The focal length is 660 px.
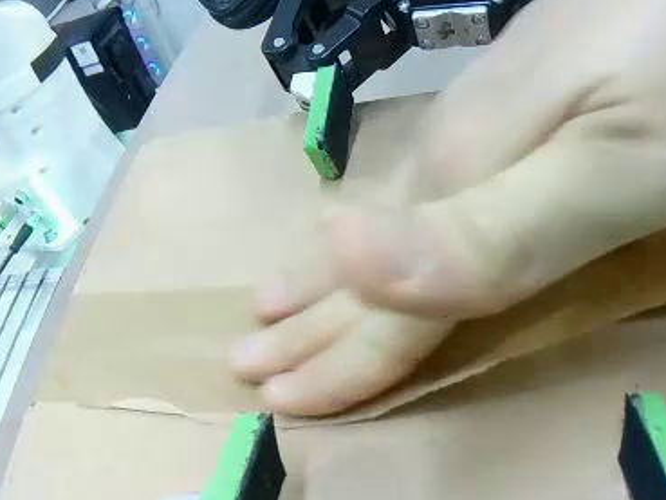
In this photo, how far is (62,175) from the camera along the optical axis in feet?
2.147

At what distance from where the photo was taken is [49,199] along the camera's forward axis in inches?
25.71

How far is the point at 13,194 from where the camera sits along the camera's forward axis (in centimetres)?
66.0

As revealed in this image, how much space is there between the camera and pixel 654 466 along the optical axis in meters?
0.125

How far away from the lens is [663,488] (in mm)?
119

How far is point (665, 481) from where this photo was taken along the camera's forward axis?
11.7cm
